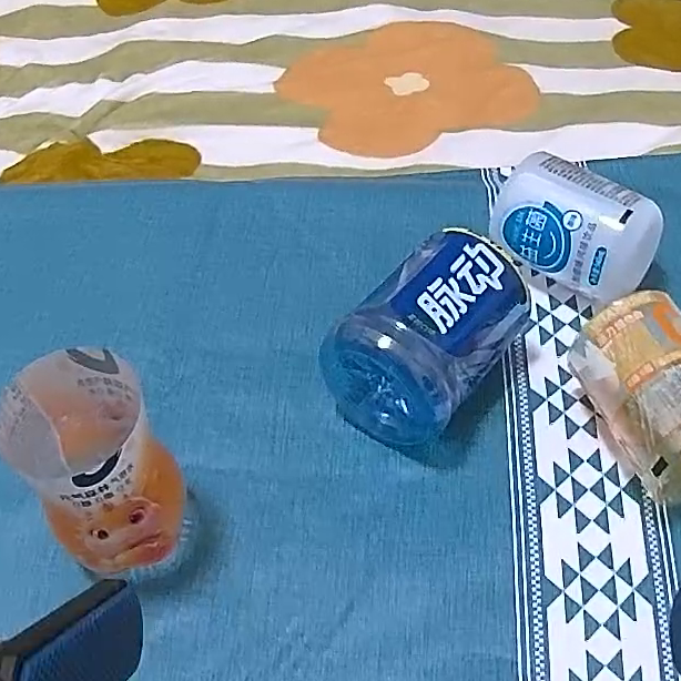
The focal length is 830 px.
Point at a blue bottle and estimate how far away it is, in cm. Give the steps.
Position in the image: (439, 322)
Edges: (352, 423), (497, 247)
Size in pixels = √((497 - 352)² + (423 - 247)²) = 228 px
Real size ≈ 10.3 cm
Distance = focal length · real size / size in pixels = 830 · 10.3 / 228 = 37.5 cm
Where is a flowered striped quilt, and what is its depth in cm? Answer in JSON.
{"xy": [365, 42], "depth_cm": 94.4}
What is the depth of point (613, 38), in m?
0.959
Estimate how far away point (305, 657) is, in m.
0.317
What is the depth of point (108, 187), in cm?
50.4
